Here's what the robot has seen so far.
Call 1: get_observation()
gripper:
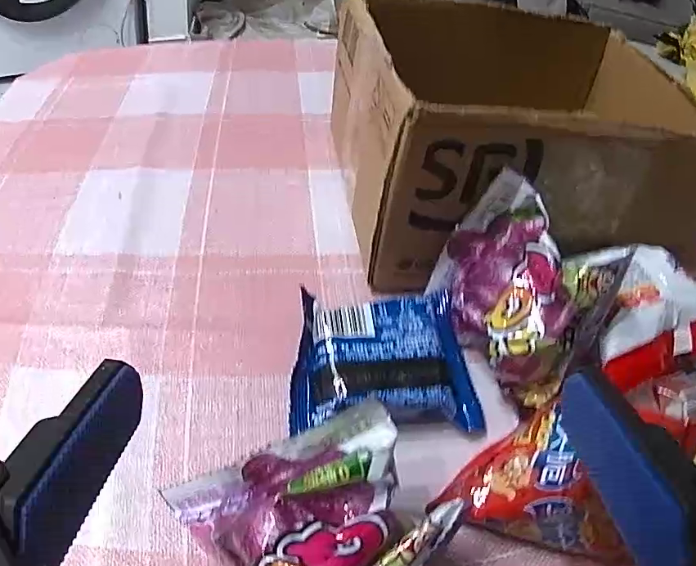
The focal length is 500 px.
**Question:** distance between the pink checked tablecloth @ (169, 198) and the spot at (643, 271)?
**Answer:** 26.9 cm

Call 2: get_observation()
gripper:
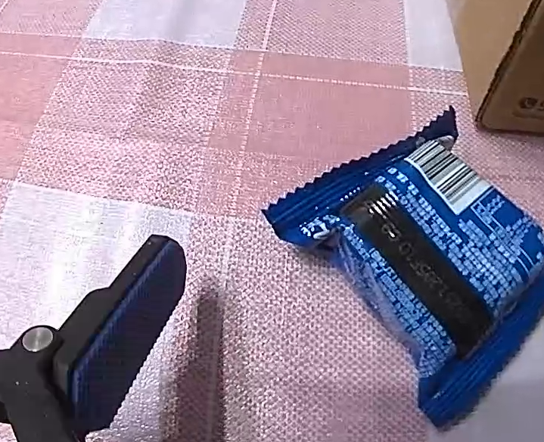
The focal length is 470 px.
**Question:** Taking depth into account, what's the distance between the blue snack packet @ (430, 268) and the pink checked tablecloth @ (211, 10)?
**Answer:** 14.0 cm

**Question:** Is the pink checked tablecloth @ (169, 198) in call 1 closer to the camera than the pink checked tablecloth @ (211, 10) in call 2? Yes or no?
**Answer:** no

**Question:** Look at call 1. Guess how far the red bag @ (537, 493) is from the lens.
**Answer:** 15.8 cm

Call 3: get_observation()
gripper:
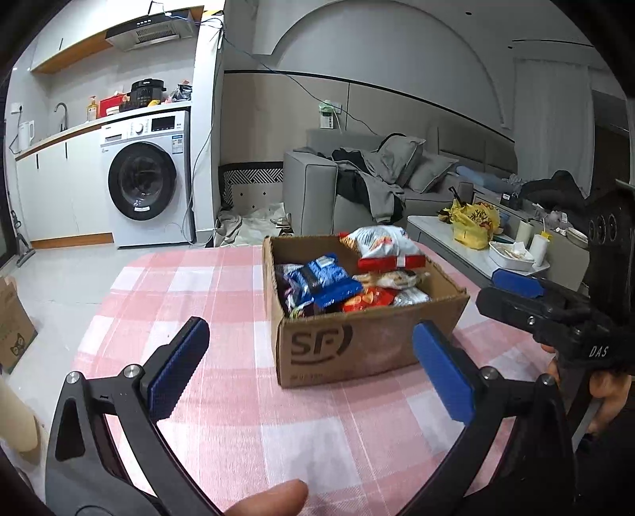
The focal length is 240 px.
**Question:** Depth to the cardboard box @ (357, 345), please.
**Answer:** 20.2 cm

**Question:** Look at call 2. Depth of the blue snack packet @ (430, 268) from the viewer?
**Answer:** 11.9 cm

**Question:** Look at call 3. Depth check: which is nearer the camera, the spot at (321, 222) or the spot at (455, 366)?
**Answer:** the spot at (455, 366)

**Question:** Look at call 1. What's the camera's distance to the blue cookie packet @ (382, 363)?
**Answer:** 21.0 cm

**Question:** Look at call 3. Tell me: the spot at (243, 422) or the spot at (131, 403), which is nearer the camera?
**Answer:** the spot at (131, 403)

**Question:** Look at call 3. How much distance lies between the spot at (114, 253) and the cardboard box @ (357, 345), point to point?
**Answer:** 174.3 cm

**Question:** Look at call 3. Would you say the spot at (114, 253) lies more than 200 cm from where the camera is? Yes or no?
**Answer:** no

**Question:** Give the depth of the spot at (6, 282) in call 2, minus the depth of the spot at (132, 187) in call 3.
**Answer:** -110.2 cm

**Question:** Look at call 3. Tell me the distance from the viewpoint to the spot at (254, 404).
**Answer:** 20.4 cm

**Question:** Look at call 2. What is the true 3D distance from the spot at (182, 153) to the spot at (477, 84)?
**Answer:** 10.9 cm

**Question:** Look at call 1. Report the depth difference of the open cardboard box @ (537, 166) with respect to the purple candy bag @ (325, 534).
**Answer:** 8.2 cm

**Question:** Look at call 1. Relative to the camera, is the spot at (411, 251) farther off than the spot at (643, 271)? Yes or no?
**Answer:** yes

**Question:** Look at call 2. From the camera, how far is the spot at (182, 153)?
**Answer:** 15.3 cm

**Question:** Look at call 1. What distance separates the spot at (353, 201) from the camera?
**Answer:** 29.5 cm

